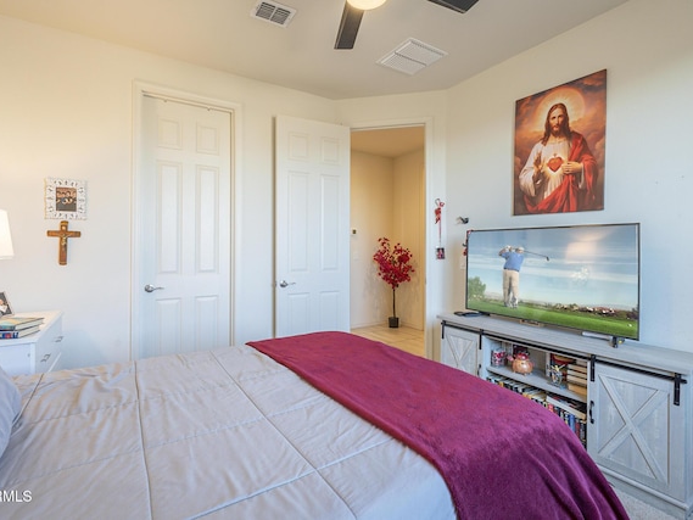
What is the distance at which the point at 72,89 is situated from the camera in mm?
2427

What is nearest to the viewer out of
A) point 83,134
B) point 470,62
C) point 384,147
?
point 83,134

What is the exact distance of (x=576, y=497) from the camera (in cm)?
108

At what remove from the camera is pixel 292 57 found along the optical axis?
9.14 ft

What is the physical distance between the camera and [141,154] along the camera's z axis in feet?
8.82

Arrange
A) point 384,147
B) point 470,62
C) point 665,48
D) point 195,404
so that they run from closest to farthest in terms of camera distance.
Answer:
point 195,404 → point 665,48 → point 470,62 → point 384,147

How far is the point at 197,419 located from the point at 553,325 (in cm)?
223

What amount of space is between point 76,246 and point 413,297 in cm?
426

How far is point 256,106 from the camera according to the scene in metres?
3.16

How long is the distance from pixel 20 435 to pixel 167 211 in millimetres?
2131

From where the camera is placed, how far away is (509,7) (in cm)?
223

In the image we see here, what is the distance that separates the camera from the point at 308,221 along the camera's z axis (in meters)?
3.31

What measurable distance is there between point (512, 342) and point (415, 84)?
2315 millimetres

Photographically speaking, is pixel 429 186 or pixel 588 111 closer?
pixel 588 111

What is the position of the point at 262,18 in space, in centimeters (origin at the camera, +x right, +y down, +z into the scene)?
(-54, -154, 229)

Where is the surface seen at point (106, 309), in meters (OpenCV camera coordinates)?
(-1.73, 0.36, 2.55)

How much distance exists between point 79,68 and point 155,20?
2.22 feet

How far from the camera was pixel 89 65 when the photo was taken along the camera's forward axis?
2479 mm

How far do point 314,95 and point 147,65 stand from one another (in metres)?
1.43

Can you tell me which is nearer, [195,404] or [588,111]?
[195,404]

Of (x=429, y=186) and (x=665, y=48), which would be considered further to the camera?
(x=429, y=186)

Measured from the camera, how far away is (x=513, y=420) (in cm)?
112

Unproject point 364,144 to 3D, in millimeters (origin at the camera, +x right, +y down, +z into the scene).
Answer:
(251, -1631, 5114)
